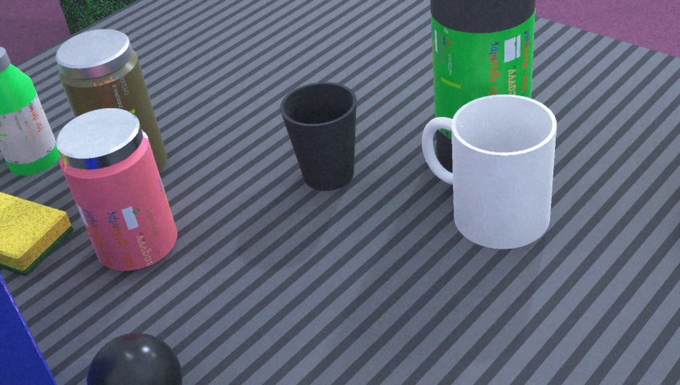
Input: Which is closest to the camera between the cup @ x=325, y=140 and the spot at x=223, y=25? Reply in plain English.
Output: The cup @ x=325, y=140, by the look of it.
Input: What depth does the camera see the mug @ x=499, y=181 at? Reply in plain English.
Output: That's 67.0 centimeters.
Input: What's the range from the camera to the jar @ x=117, y=188? Reply in plain English.
Output: 68.1 centimeters from the camera.
Input: What distance separates the spot at x=34, y=232 from the camera? Reply in plain English.
Output: Somewhere near 76.1 centimeters.
Input: Next: the spot at x=111, y=64 or the spot at x=333, y=72, which is closer to the camera? Reply in plain English.
Output: The spot at x=111, y=64 is in front.
